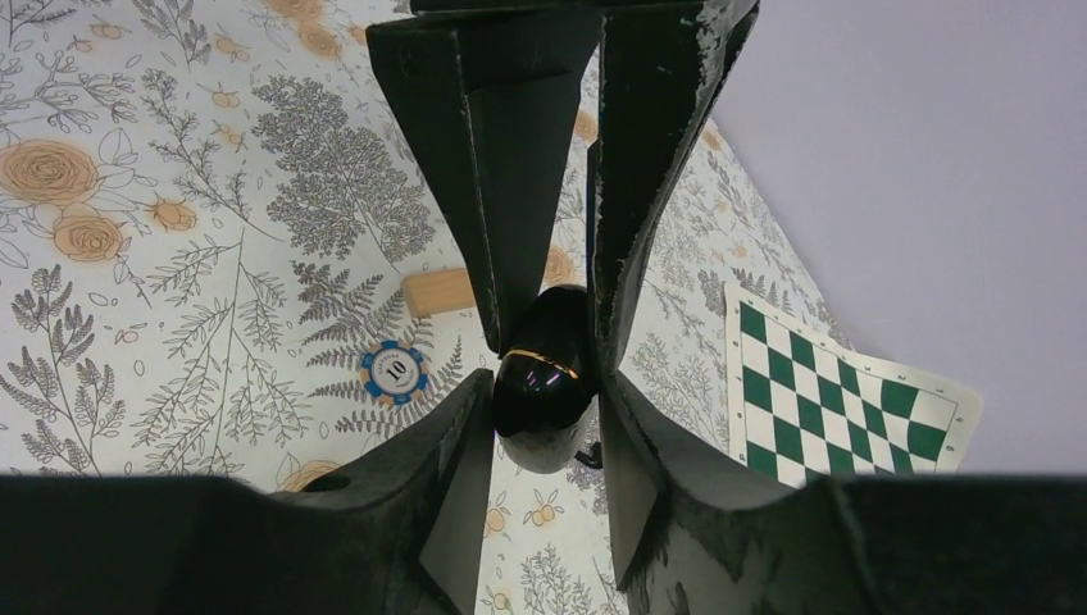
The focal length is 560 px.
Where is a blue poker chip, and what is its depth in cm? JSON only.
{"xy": [394, 374], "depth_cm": 32.7}
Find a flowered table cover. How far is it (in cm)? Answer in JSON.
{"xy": [221, 221], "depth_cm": 31.4}
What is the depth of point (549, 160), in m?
0.145
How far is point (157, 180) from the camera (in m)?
0.304
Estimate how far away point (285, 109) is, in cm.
36.8
